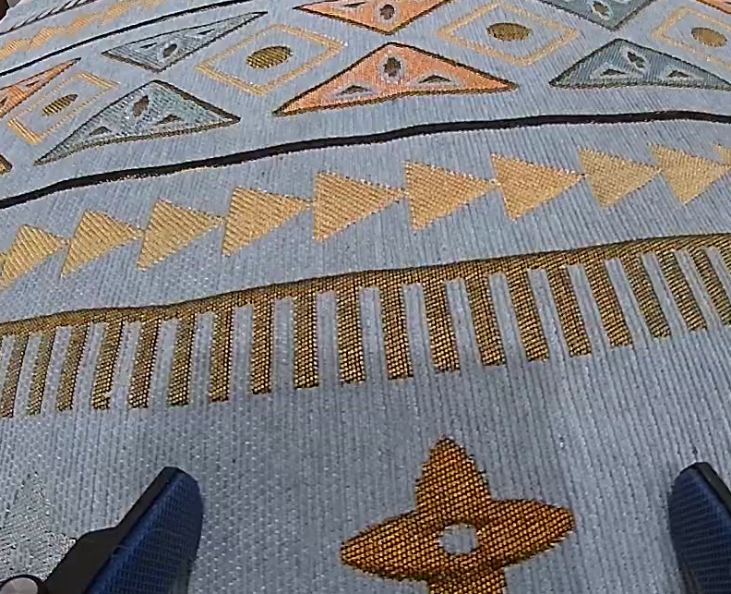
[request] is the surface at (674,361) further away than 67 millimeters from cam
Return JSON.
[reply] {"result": true}
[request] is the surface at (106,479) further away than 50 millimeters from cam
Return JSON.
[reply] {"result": true}
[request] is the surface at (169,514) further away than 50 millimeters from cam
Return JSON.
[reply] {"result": true}
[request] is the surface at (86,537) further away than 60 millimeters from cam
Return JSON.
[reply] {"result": true}
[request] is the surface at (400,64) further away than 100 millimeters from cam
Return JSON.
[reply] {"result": true}
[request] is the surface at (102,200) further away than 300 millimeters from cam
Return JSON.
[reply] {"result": false}
